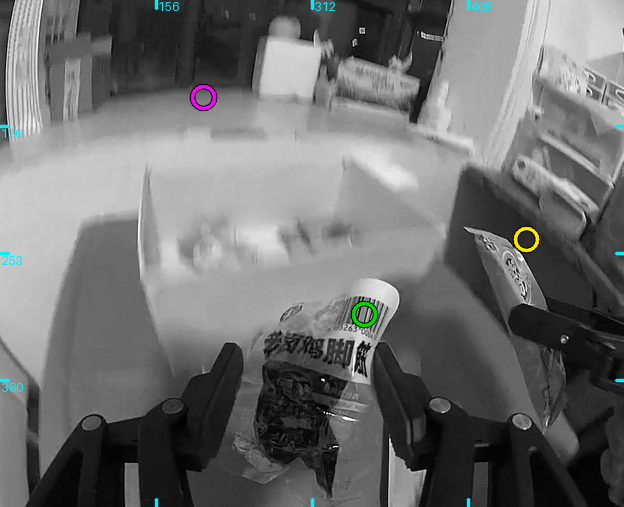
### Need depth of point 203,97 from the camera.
65.5 cm

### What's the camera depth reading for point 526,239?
86.0 cm

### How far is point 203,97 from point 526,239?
114.1 cm

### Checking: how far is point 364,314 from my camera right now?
12.3 cm

